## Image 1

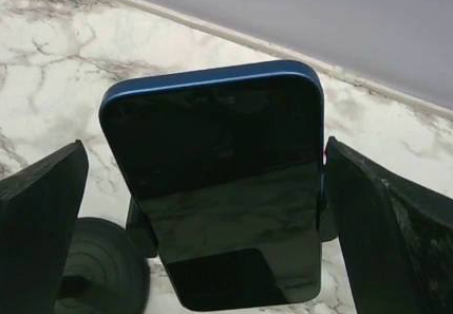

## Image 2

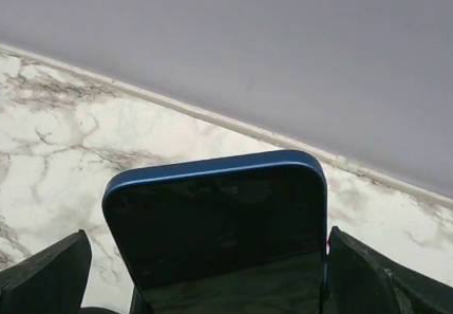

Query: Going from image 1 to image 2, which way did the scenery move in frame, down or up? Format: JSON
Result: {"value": "down"}
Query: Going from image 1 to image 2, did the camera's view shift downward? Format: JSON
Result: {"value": "no"}
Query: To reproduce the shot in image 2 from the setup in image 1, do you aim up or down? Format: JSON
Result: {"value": "up"}
